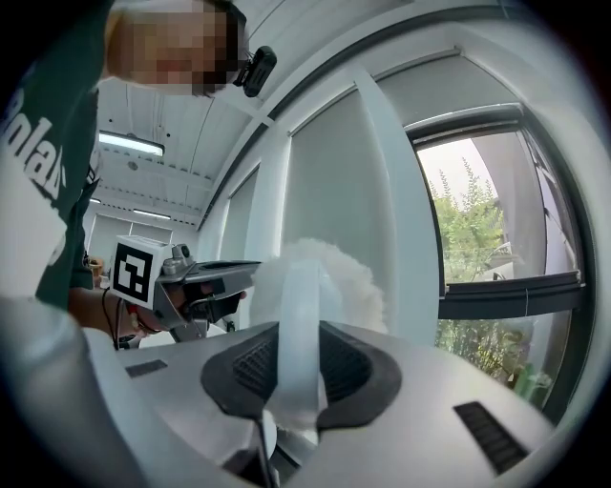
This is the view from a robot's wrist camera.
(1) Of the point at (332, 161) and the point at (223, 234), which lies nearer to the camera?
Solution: the point at (332, 161)
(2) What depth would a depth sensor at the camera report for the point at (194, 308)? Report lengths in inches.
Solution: 6.3 inches
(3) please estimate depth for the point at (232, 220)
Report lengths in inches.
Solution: 75.8 inches
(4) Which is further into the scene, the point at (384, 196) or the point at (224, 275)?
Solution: the point at (384, 196)
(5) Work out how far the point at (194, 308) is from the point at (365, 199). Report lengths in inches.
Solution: 26.8 inches
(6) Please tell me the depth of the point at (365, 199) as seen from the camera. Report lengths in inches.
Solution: 23.9 inches
